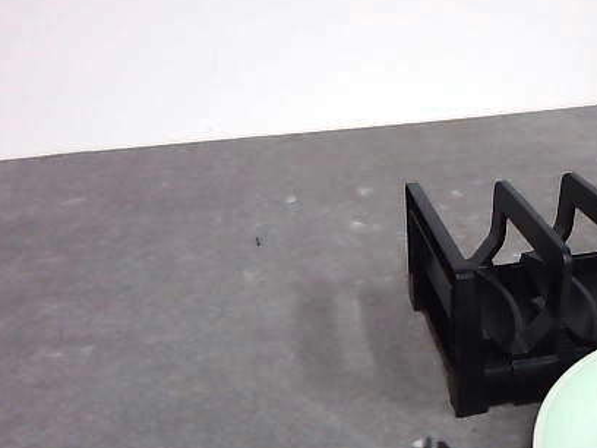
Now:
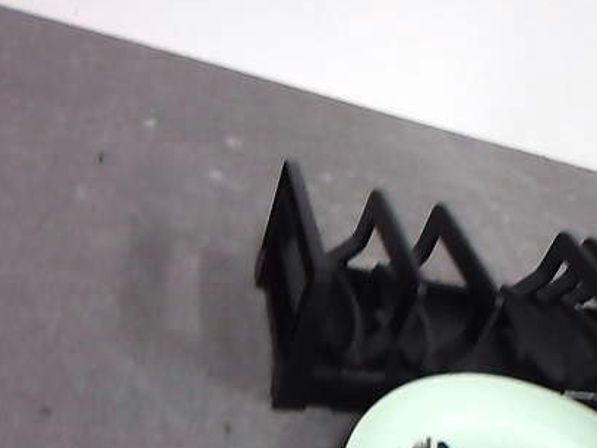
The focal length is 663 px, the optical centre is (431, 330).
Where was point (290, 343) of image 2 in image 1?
[453, 349]
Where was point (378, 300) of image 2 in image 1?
[532, 289]
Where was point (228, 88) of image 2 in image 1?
[350, 146]
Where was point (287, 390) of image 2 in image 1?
[464, 396]
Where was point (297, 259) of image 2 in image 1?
[439, 268]
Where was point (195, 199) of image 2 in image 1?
[343, 251]
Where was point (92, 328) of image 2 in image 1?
[282, 386]
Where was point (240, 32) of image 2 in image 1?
[347, 93]
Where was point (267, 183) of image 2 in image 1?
[401, 215]
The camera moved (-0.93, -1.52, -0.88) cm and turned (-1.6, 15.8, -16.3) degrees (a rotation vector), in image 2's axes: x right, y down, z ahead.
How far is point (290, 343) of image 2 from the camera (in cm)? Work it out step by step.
Match in image 1: (453, 349)
Lens distortion: small
With the camera's turn undone = (453, 349) rotated by (1.6, -15.8, 16.3) degrees = (266, 310)
Disparity in y = 310 − 343 = -33 px
Pixels from centre = 310 − 330 = -20 px
Depth = (focal length × move down − pixels from centre × move ahead) / disparity = (663 × (-1.52) − (-20) × (-0.88)) / (-33) = (-1007.76 − 17.6) / (-33) = -1025.36 / (-33) = 31.1 cm
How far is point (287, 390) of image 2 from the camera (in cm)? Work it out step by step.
Match in image 1: (464, 396)
Lens distortion: small
With the camera's turn undone = (464, 396) rotated by (1.6, -15.8, 16.3) degrees = (263, 359)
Disparity in y = 359 − 390 = -31 px
Pixels from centre = 359 − 330 = 29 px
Depth = (focal length × move down − pixels from centre × move ahead) / disparity = (663 × (-1.52) − 29 × (-0.88)) / (-31) = (-1007.76 − (-25.52)) / (-31) = -982.24 / (-31) = 31.7 cm
